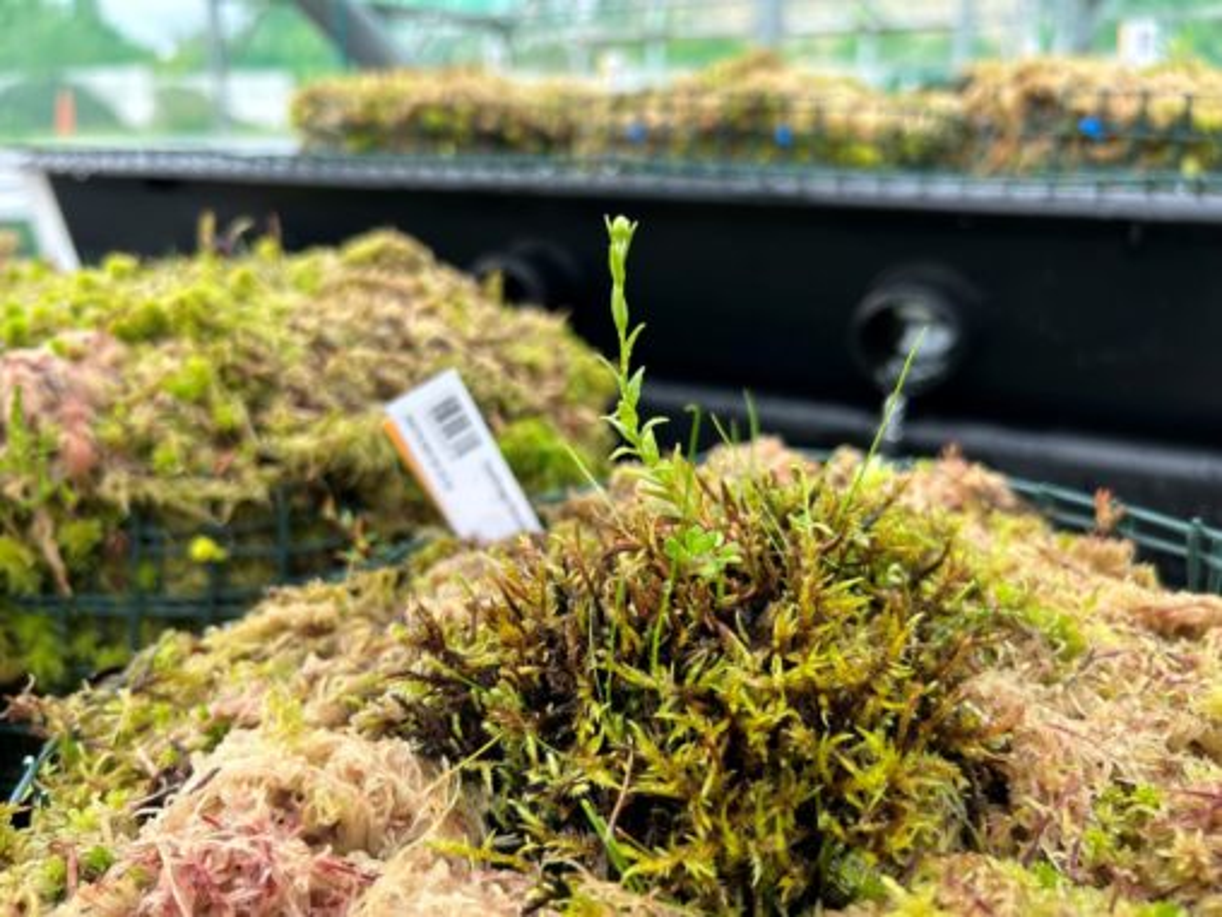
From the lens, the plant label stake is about 560 mm away.
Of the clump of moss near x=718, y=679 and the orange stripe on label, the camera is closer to the clump of moss.
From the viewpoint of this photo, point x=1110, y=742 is 422 mm away.
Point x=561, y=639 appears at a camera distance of 418 mm.
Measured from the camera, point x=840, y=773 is 399 mm away.
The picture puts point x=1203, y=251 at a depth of 721 mm.
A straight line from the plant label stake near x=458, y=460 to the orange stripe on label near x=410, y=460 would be 13 mm long.
